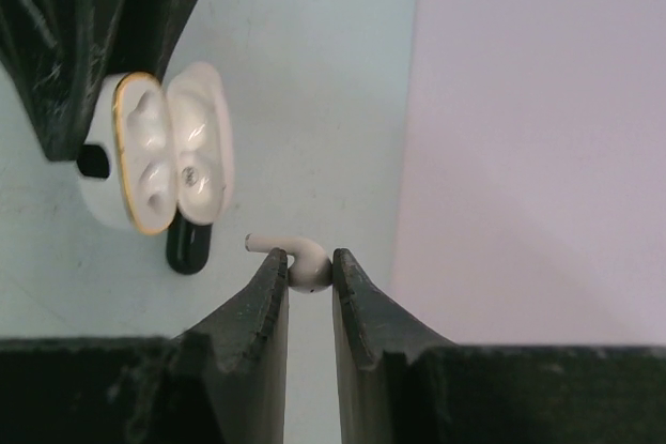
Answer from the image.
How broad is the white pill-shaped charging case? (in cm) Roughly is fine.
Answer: Approximately 4cm.
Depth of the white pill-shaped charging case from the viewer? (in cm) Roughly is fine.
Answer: Approximately 15cm.
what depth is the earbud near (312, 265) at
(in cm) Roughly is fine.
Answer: Approximately 14cm.
